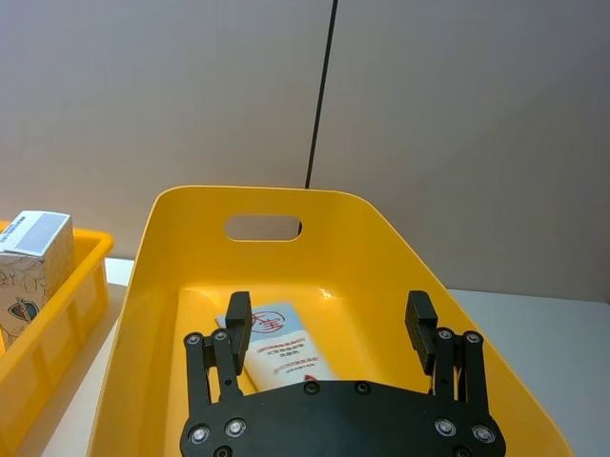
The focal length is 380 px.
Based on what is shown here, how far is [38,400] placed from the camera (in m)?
0.254

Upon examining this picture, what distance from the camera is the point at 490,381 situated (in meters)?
0.213

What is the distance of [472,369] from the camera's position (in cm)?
13.5

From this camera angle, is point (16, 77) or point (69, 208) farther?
point (69, 208)

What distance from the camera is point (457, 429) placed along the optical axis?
0.108 m

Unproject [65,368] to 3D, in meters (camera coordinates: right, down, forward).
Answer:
(-0.187, 0.109, 0.288)

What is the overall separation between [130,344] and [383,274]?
8.41 inches

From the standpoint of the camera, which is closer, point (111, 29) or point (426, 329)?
point (426, 329)

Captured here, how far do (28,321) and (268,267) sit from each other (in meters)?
0.214

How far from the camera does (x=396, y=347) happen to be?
31.1cm

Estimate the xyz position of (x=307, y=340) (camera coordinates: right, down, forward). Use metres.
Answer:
(0.001, 0.095, 0.319)

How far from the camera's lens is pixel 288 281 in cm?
42.1

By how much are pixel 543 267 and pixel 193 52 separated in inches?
17.94

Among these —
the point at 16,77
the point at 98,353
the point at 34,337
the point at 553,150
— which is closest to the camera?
the point at 34,337

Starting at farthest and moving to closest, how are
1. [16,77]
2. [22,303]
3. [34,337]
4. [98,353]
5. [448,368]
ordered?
[16,77], [98,353], [22,303], [34,337], [448,368]

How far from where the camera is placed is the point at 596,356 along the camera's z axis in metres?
0.395

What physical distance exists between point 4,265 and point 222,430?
23.0cm

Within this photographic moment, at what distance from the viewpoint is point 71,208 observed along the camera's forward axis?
39.8cm

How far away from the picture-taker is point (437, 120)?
36.5 cm

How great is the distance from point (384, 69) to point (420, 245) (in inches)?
7.86

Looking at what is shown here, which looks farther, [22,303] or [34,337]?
[22,303]

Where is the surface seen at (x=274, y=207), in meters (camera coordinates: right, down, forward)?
(-0.032, -0.022, 0.377)

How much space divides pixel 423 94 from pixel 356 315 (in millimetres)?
226
